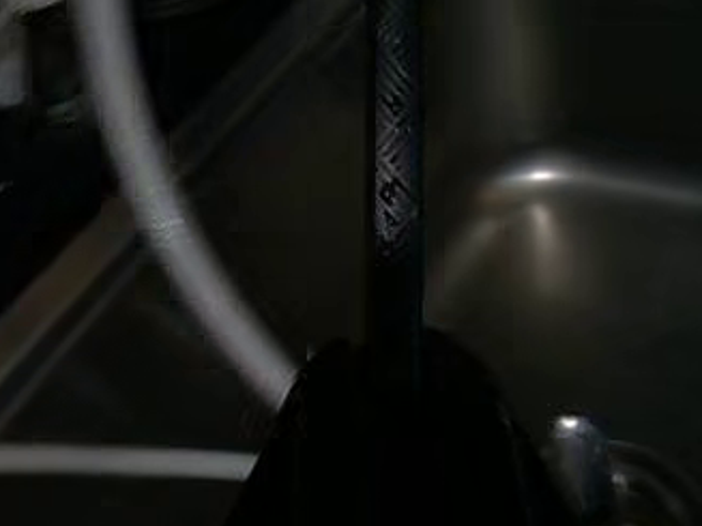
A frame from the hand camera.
### Which one is closer up, pixel (20, 129) or pixel (625, 263)? Use a full sentence.
Depth-wise, of pixel (20, 129) and pixel (625, 263), the nearer is pixel (20, 129).

### Work out how far pixel (642, 293) is from the camera's viewpoint. No need to be exact. Use a full sentence.
As far as I can tell, pixel (642, 293) is 52 centimeters from the camera.

### What's the depth to the thin black ridged stick? No need to be exact. Use a full sentence. It may not be in the frame, in which case answer "not visible".
The thin black ridged stick is at a depth of 9 centimeters.

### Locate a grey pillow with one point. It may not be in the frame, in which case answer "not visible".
not visible

